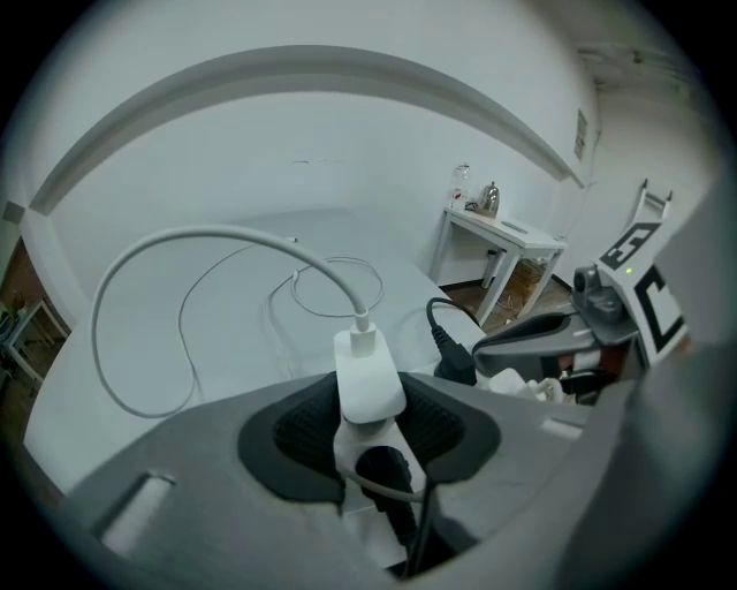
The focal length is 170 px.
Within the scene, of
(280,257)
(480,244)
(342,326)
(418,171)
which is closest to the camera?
(342,326)

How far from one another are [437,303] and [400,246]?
0.924 m

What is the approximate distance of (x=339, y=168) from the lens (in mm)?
756

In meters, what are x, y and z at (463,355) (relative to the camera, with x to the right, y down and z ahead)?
(0.079, 0.052, 0.129)

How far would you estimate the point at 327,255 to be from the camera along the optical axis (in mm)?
389

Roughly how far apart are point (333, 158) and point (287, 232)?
510mm

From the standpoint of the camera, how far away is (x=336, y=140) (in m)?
0.668

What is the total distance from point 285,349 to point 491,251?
1807 millimetres

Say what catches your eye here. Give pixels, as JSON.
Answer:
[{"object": "white charger", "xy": [365, 367]}, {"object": "white cable", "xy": [114, 269]}]

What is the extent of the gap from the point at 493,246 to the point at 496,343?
1.714 metres

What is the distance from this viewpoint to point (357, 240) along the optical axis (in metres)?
0.468

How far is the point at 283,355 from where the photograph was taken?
188 millimetres

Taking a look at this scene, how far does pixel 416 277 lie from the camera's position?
1.082 feet

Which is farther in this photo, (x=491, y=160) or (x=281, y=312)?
(x=491, y=160)

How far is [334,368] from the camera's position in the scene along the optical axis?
18.2 cm

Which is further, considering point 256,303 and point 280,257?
point 280,257

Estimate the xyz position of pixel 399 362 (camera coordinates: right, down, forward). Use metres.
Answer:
(0.035, 0.081, 0.189)

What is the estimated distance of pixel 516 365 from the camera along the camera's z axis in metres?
0.103
